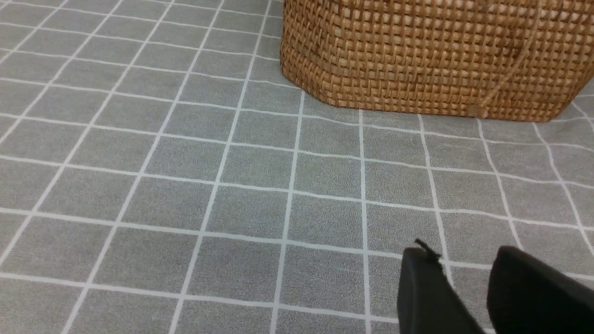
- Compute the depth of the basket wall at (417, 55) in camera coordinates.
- 0.300 m
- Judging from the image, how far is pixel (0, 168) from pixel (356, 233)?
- 0.223 m
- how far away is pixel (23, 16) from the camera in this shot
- 0.382 m
